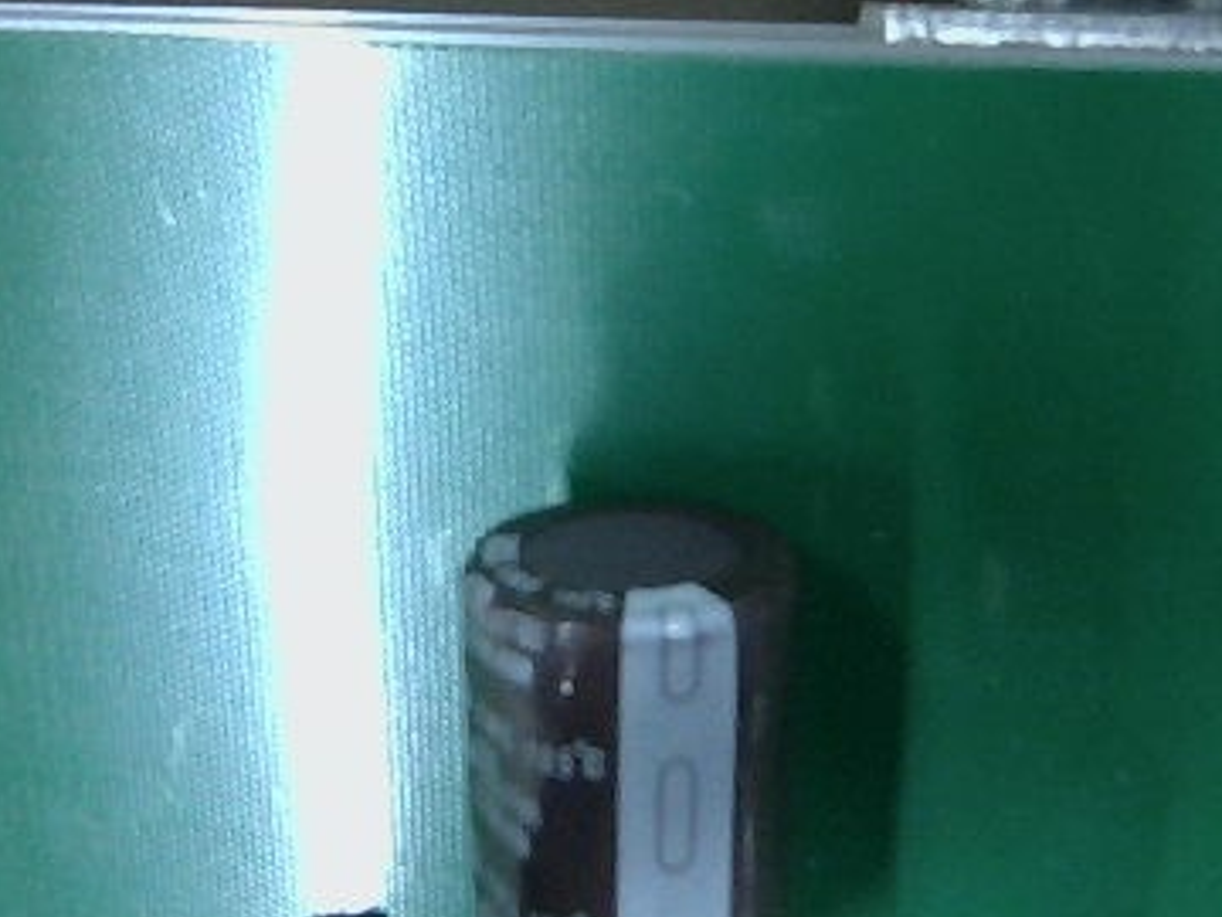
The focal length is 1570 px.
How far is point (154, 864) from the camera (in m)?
0.177
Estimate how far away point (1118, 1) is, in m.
0.150
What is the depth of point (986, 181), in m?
0.142
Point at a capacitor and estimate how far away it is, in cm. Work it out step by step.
Pixel: (629, 626)
Edge pixels: (473, 825), (779, 825)
Size in pixels = 779 - 473 = 306 px
Physical size ≈ 2.8 cm
Distance = focal length * physical size / size in pixels = 1570 * 2.8 / 306 = 14.4 cm
